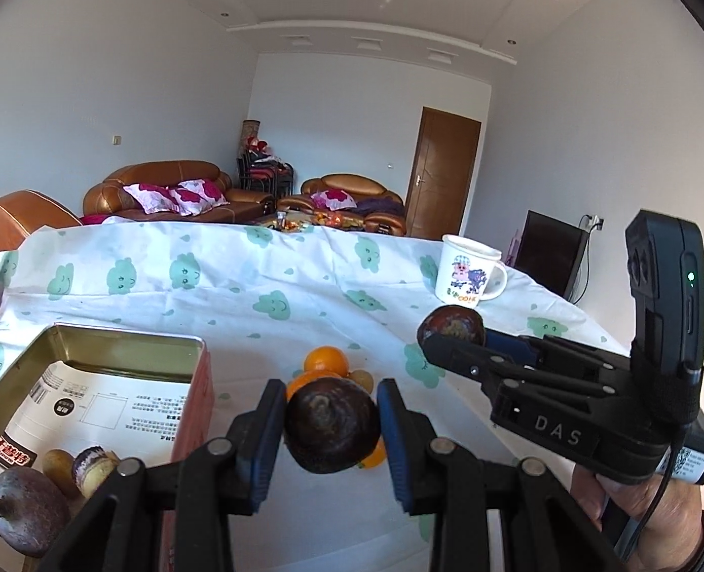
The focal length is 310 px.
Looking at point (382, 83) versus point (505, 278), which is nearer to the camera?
point (505, 278)

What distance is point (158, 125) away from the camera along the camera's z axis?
2.477 metres

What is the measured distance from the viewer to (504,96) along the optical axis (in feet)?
10.240

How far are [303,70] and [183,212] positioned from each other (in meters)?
3.211

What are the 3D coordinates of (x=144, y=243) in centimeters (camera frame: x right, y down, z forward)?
(-29.3, -6.7, 36.8)

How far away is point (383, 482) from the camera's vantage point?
6.59 inches

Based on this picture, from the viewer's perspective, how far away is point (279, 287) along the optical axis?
40.1 centimetres

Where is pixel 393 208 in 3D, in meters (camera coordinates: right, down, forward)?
(0.515, -0.961, 3.767)

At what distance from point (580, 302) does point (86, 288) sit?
199.7 centimetres

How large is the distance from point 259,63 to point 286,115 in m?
1.126

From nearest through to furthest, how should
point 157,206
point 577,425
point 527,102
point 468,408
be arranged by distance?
1. point 577,425
2. point 468,408
3. point 157,206
4. point 527,102

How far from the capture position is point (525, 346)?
16.9 centimetres

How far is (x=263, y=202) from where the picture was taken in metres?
3.453

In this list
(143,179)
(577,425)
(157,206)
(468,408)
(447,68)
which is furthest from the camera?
(447,68)

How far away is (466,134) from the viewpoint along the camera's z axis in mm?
3959

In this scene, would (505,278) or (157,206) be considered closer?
(505,278)

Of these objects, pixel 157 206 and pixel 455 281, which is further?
pixel 157 206

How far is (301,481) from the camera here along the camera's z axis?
15.9 cm

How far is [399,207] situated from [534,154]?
1858 mm

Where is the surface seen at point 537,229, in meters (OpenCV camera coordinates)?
(1.268, -0.403, 1.823)

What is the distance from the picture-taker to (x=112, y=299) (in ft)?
0.973

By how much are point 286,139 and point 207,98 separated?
1.423 meters

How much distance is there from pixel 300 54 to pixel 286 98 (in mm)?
812
